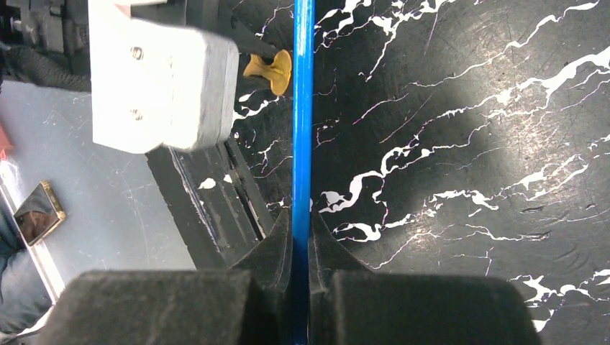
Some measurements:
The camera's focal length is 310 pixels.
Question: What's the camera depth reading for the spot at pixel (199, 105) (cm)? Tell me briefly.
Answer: Approximately 10.3 centimetres.

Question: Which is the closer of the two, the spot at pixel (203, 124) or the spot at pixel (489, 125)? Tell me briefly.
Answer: The spot at pixel (203, 124) sits closer.

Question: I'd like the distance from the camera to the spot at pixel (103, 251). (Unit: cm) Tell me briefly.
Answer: Around 51.9 centimetres.

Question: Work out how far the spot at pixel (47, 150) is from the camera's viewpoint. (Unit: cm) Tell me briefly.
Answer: Roughly 52.7 centimetres from the viewpoint.

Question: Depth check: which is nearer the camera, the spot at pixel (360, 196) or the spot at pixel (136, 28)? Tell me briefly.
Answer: Going with the spot at pixel (136, 28).

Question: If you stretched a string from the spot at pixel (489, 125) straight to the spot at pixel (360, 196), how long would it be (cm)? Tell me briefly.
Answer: roughly 12.2 centimetres

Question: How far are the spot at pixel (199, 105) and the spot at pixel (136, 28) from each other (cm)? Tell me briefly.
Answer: The distance is about 3.0 centimetres.

